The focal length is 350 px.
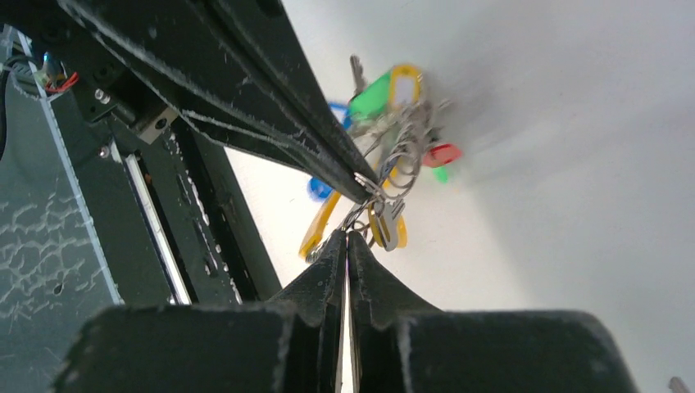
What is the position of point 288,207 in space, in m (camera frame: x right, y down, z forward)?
(-0.052, 0.009, 0.299)

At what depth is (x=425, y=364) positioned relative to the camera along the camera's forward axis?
0.100 ft

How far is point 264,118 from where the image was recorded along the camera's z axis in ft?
0.37

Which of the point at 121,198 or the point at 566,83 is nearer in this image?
the point at 566,83

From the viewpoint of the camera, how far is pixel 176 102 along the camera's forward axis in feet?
0.43

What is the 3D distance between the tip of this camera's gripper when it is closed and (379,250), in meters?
0.14

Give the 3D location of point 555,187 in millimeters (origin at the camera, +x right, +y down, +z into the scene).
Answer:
(146, -7, 250)

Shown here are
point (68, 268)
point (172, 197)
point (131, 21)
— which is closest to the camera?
point (131, 21)

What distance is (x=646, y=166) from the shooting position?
23.6 cm

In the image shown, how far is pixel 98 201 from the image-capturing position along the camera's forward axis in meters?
0.34

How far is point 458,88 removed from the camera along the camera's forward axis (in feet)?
0.87

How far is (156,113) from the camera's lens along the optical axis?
144mm

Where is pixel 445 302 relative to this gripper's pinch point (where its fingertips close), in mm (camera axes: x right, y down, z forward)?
(74, 63, 118)

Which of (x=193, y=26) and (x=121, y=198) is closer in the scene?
(x=193, y=26)

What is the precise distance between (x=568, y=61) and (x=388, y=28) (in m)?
0.13

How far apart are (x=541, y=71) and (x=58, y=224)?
0.46 meters

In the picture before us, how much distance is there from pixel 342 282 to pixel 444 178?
0.19m

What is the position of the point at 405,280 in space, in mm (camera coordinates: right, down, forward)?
(42, 65, 275)

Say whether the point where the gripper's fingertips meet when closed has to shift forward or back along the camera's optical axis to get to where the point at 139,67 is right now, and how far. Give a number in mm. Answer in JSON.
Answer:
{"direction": "back", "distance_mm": 38}

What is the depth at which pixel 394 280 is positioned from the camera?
92 mm

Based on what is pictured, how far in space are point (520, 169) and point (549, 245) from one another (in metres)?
0.06

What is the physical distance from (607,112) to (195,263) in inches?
13.74

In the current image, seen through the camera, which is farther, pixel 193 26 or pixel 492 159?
pixel 492 159

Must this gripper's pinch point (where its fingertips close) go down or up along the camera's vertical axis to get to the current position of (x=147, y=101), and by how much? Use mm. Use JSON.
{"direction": "up", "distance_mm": 56}

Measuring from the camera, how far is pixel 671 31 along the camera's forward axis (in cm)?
23.3

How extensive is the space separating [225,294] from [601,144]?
31.7cm

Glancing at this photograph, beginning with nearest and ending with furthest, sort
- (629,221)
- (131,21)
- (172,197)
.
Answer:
(131,21), (629,221), (172,197)
